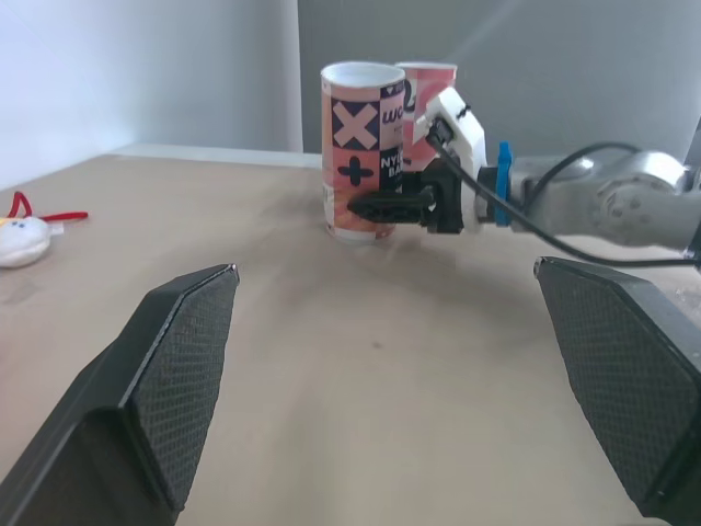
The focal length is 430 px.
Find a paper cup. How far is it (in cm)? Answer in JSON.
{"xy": [362, 92], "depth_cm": 32.4}
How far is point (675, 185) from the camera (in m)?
0.270
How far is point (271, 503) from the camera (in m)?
0.171
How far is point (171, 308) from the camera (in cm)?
7.1
